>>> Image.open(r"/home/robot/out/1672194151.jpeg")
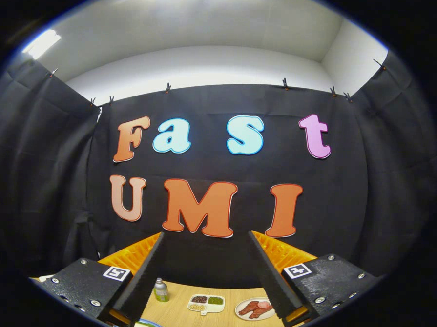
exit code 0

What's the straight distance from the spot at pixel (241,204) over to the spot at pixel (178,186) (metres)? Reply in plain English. My estimate is 0.31 m.
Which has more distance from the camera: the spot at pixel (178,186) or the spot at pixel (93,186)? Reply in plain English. The spot at pixel (93,186), it's more distant.
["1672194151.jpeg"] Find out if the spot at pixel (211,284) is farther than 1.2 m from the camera Nope.
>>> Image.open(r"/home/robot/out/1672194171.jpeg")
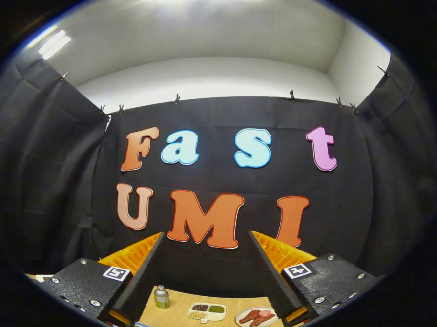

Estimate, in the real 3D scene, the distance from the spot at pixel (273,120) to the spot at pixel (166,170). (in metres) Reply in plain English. Somewhere around 0.68 m.
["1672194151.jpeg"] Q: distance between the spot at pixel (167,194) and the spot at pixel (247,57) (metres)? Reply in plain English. My estimate is 1.77 m.
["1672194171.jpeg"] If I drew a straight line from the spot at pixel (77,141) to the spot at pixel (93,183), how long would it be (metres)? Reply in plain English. 0.39 m
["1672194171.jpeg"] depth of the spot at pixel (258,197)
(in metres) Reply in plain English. Roughly 0.69 m.
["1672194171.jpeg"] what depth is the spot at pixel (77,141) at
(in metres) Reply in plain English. Its depth is about 0.85 m.
